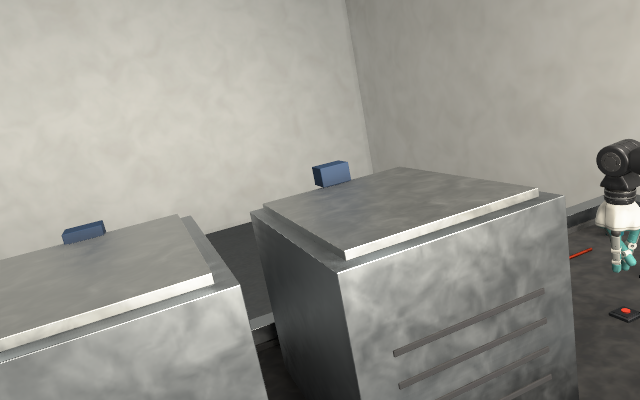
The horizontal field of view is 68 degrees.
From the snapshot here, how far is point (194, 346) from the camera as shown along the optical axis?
0.63 m

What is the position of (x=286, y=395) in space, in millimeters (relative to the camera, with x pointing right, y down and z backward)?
(-83, 486, -1176)

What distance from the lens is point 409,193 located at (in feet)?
3.28

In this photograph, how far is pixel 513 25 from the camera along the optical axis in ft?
12.99

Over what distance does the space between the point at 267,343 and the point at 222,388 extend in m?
0.77

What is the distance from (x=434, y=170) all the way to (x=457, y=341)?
16.129ft

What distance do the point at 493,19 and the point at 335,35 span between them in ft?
9.11

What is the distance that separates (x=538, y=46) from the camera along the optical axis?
3.79 m

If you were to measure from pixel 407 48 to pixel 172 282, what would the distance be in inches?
207.22

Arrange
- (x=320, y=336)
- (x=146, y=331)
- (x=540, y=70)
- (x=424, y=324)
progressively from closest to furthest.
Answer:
(x=146, y=331)
(x=424, y=324)
(x=320, y=336)
(x=540, y=70)

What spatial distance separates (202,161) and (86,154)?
133.8 centimetres

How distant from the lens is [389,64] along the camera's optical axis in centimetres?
586.3

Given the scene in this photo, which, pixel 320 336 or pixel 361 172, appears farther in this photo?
pixel 361 172

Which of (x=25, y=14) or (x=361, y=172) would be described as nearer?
(x=25, y=14)

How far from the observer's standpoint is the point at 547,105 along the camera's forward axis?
12.637 ft

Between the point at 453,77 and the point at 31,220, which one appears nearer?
the point at 453,77

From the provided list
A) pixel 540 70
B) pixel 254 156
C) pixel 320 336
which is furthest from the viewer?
pixel 254 156

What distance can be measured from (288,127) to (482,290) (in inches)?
227.68

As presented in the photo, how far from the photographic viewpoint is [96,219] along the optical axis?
18.706 ft

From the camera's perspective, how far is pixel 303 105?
6.47m

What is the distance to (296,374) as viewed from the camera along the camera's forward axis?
3.854 ft

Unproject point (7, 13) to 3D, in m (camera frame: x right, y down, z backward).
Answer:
(-3.351, -2.000, -5.075)

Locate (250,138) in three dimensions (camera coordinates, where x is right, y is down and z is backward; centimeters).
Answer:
(-92.0, -81.4, -626.2)
